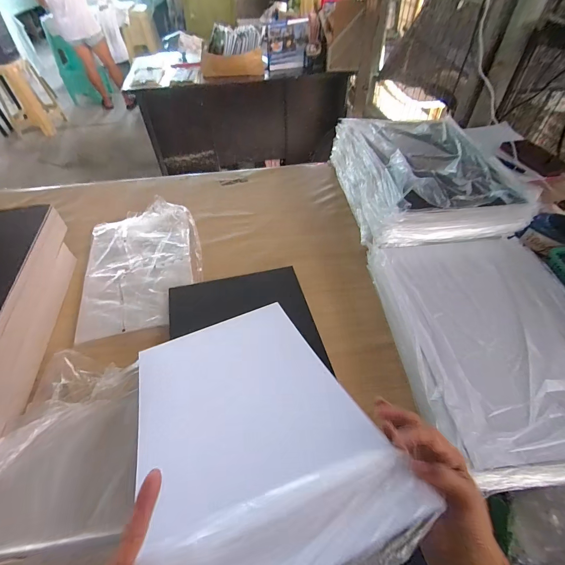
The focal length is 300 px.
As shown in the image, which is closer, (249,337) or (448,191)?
(249,337)

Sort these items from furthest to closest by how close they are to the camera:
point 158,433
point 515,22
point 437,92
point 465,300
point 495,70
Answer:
1. point 437,92
2. point 495,70
3. point 515,22
4. point 465,300
5. point 158,433

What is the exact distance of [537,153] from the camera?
2.862ft

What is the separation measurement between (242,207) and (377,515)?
0.74m

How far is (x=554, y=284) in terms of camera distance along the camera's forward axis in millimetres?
579

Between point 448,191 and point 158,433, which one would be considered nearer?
point 158,433

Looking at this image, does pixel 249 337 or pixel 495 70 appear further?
pixel 495 70

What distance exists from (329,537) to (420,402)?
251mm

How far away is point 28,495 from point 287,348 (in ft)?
1.32

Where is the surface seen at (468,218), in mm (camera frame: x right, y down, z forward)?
(370, -128, 606)

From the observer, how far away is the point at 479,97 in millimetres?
1008

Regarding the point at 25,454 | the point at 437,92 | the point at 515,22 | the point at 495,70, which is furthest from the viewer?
the point at 437,92

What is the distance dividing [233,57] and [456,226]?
2.12 metres

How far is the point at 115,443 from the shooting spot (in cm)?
45.4

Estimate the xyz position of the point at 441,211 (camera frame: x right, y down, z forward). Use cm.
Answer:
(31.3, -14.0, 59.6)

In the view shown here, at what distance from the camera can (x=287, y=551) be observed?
23.8 cm

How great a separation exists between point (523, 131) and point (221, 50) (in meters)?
1.92

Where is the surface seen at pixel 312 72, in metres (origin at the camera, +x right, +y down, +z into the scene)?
(0.226, -1.575, 2.277)

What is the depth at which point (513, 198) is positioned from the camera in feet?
1.92

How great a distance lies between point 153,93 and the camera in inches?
93.87

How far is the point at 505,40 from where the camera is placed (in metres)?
0.86

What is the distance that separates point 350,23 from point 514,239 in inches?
80.19

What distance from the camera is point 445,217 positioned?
1.979ft
